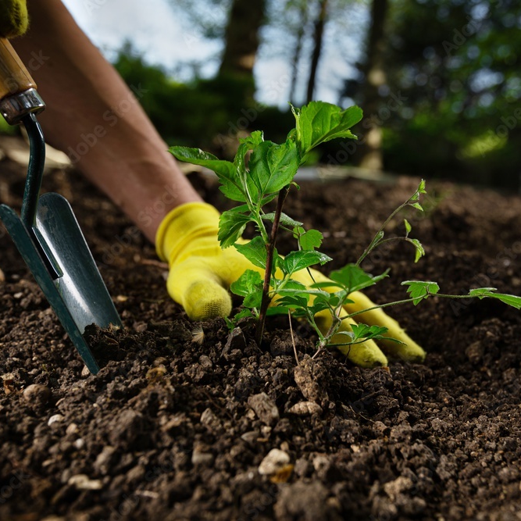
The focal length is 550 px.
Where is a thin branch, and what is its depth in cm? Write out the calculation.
Position in the image: (270, 263)
Opposite edges: (258, 343), (283, 188)
Size in the image = sqrt((283 - 258)^2 + (343 - 188)^2) = 157 px
Physical size: about 8.8 cm
Distance = focal length * physical size / size in the image = 550 * 8.8 / 157 = 30.8 cm
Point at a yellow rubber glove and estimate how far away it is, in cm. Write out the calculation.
Position in the image: (226, 268)
Opposite edges: (158, 240), (422, 359)
Size in the image = sqrt((422 - 158)^2 + (359 - 240)^2) = 290 px
Physical size: about 22.4 cm
Distance = focal length * physical size / size in the image = 550 * 22.4 / 290 = 42.5 cm
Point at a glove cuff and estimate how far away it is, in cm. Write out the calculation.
Position in the image: (185, 228)
Opposite edges: (156, 249), (214, 208)
Size in the image = sqrt((214 - 156)^2 + (249 - 208)^2) = 71 px
Physical size: about 6.1 cm
Distance = focal length * physical size / size in the image = 550 * 6.1 / 71 = 47.3 cm
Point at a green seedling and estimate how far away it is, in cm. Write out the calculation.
Position in the image: (294, 267)
Opposite edges: (198, 148), (391, 339)
Size in the image = sqrt((391 - 198)^2 + (339 - 148)^2) = 272 px
Physical size: about 14.8 cm
Distance = focal length * physical size / size in the image = 550 * 14.8 / 272 = 29.9 cm
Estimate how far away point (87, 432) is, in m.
0.29
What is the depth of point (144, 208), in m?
0.49
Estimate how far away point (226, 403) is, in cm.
31.1
